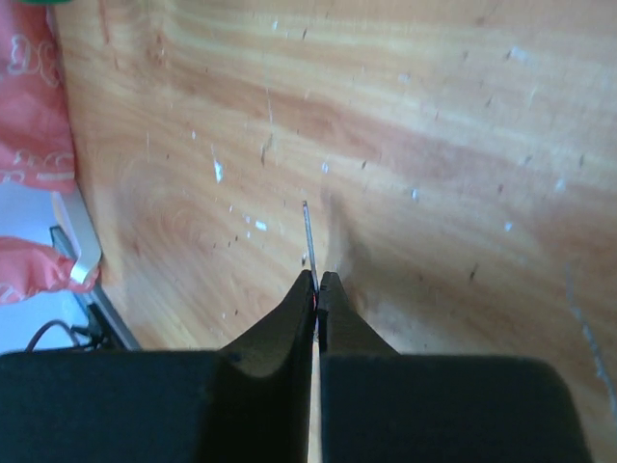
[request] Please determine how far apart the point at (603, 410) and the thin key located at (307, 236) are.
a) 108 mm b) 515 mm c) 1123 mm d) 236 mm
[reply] a)
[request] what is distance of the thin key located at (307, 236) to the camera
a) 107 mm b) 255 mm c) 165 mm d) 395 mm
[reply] c)
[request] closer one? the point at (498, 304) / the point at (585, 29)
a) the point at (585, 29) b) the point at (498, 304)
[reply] a)
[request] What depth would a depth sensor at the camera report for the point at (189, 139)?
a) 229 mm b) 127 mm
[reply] a)
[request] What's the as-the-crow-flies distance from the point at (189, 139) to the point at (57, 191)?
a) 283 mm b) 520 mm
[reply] a)
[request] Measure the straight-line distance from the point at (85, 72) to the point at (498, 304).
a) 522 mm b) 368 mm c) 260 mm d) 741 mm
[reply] b)
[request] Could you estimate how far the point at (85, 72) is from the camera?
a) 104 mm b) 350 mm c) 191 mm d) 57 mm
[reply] b)
